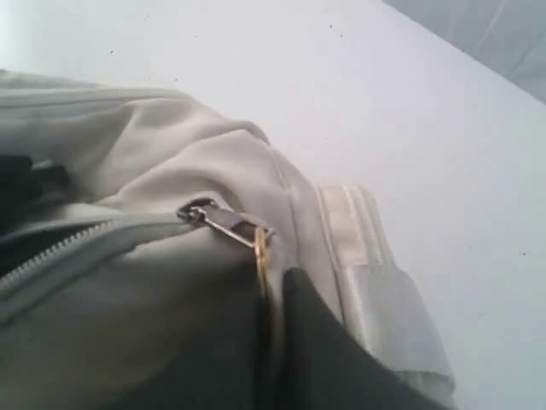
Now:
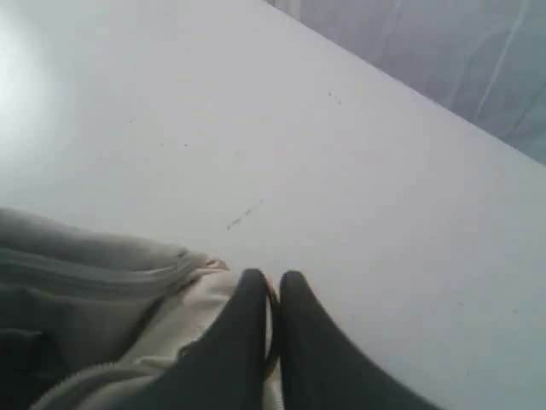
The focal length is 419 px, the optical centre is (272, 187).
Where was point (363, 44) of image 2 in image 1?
out of view
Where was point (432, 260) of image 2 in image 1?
[451, 190]
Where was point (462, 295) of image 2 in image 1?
[483, 227]
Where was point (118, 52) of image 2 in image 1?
out of view
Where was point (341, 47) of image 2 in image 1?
out of view
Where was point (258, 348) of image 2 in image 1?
on the gripper
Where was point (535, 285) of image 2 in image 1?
out of view
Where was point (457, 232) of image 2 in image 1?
[477, 162]
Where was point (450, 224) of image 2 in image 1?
[469, 153]
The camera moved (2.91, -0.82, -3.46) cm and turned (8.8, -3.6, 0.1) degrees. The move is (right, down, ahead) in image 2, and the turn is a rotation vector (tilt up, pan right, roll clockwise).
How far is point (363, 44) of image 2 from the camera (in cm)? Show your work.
In image 1: out of view, so can't triangulate
Depth by eye ≈ 54.8 cm
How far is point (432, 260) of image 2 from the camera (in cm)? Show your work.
In image 1: (451, 190)
Lens distortion: small
With the camera's turn undone = (451, 190) rotated by (-8.8, 3.6, -0.1) degrees = (486, 256)
Disparity in x = 486 - 432 = 54 px
Pixels from centre = 486 - 272 = 214 px
Depth = (focal length * move right - pixels from centre * move ahead) / disparity = (419 * 2.91 - 214 * (-3.46)) / 54 = (1219.29 - (-740.44)) / 54 = 1959.73 / 54 = 36.3 cm
